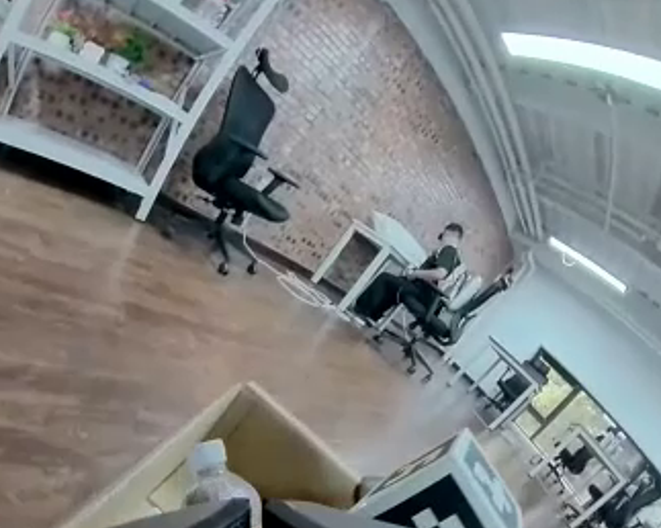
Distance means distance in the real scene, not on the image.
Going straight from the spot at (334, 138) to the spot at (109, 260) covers 213.5 cm.
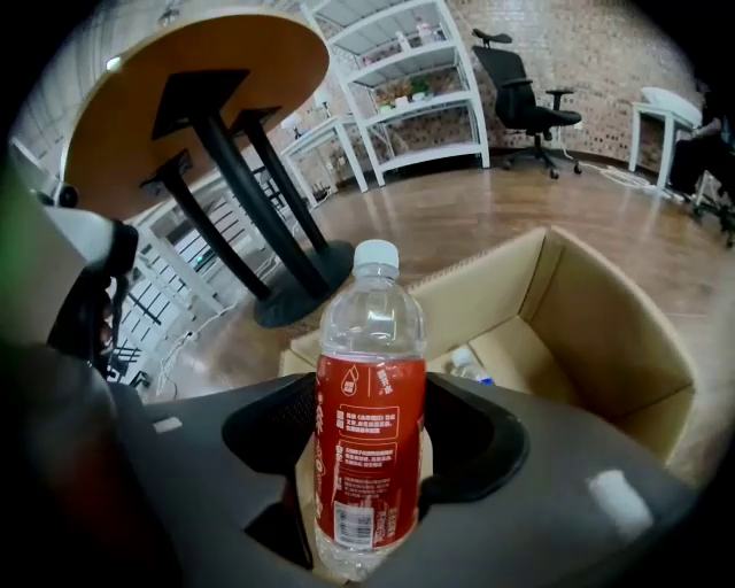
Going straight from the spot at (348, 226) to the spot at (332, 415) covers 104.1 cm.
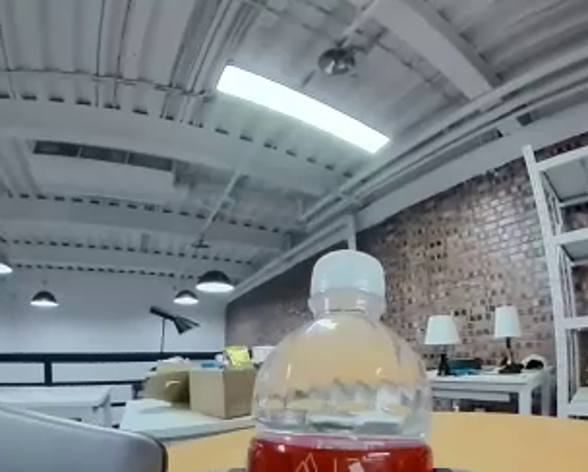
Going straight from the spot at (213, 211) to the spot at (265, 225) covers 143.9 cm.
